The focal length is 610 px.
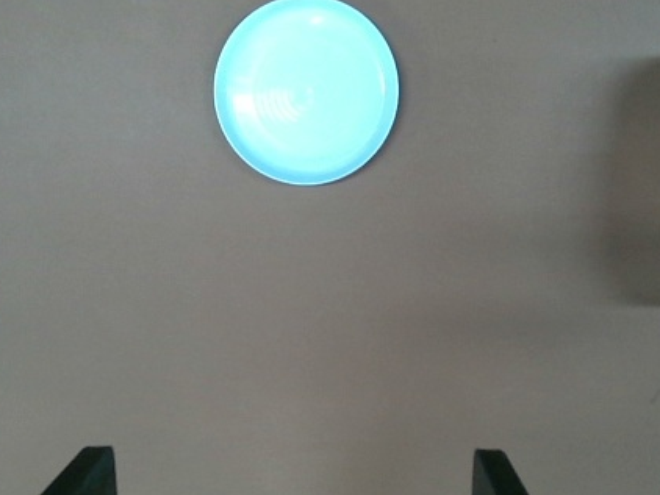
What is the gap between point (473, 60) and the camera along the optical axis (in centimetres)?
61.4

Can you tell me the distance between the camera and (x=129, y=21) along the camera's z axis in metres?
0.621

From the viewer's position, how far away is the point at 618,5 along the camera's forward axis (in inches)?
23.60

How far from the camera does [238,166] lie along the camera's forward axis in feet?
2.099

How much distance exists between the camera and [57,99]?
2.088 feet

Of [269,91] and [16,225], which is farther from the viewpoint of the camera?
[16,225]

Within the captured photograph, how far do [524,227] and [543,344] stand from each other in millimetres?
131

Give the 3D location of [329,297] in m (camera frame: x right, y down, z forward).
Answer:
(-0.001, 0.054, 0.658)

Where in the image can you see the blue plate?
[305, 88]

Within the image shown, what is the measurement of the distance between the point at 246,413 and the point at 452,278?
10.85 inches

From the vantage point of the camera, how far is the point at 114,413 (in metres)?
0.690

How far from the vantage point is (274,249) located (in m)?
0.652

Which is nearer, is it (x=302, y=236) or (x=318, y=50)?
(x=318, y=50)

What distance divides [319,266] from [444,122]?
0.199 metres

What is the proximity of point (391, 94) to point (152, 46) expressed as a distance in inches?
9.87

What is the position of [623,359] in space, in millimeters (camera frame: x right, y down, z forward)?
(320, 123, 656)

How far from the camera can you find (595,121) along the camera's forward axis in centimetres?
61.8
